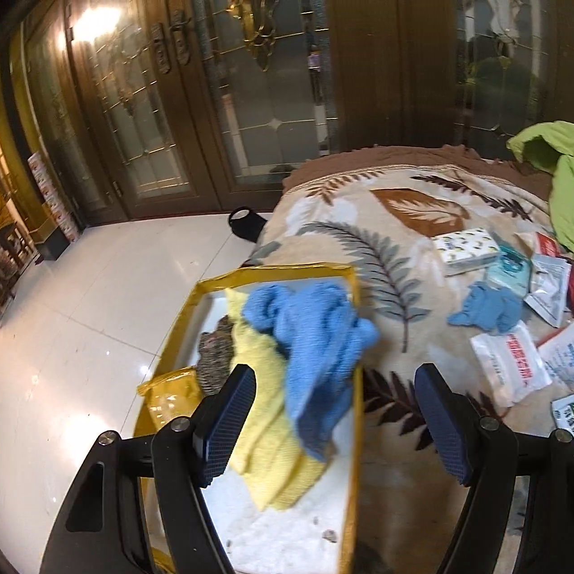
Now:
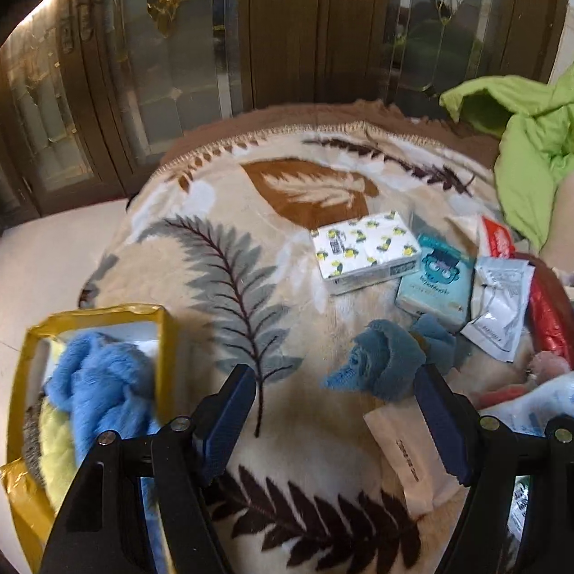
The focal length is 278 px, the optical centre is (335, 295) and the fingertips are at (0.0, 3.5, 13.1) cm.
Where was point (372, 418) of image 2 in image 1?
[475, 341]
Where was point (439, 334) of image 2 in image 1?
[512, 298]
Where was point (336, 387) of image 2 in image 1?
[453, 324]
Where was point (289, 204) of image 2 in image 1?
[412, 220]
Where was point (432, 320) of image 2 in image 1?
[507, 291]
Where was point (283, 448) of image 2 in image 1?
[420, 360]
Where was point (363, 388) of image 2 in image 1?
[470, 324]
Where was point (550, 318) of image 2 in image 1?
out of view
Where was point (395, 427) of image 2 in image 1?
[490, 347]
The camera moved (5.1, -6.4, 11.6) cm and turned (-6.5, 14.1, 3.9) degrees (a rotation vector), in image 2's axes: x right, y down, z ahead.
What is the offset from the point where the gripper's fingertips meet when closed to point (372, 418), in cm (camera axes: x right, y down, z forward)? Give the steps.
In image 1: (475, 341)
Lens distortion: noticeable, but triangulation still works here
Corrected for the turn = (475, 341) rotated by (6.5, -14.1, -3.9) degrees = (398, 300)
Parallax in y = 300 - 418 = -118 px
Pixels from centre = 300 - 295 = 5 px
Depth = (focal length * move down - pixels from centre * move ahead) / parallax = (278 * (-6.4) - 5 * 11.6) / (-118) = (-1779.2 - 58) / (-118) = -1837.2 / (-118) = 15.6 cm
Right of the camera ~ 2.3 cm
Down from the camera ~ 7.5 cm
From the fingertips = (right, down, depth) - fingertips = (2.3, 7.5, 15.6) - (0.0, 3.5, 13.1) = (2.3, 4.0, 2.5) cm
If I closed now, would that point be between the fingertips? no
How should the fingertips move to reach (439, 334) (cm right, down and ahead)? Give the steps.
In image 1: (512, 298)
Lens distortion: noticeable, but triangulation still works here
Corrected for the turn = (512, 298) rotated by (6.5, -14.1, -3.9) degrees = (427, 259)
Parallax in y = 259 - 334 = -75 px
Pixels from centre = 259 - 295 = -36 px
Depth = (focal length * move down - pixels from centre * move ahead) / parallax = (278 * (-6.4) - (-36) * 11.6) / (-75) = (-1779.2 - (-417.6)) / (-75) = -1361.6 / (-75) = 18.2 cm
Right of the camera ~ 7.2 cm
Down from the camera ~ 2.7 cm
From the fingertips = (right, down, depth) - fingertips = (7.2, 2.7, 18.2) - (0.0, 3.5, 13.1) = (7.2, -0.8, 5.1) cm
If I closed now, would that point be between the fingertips? no
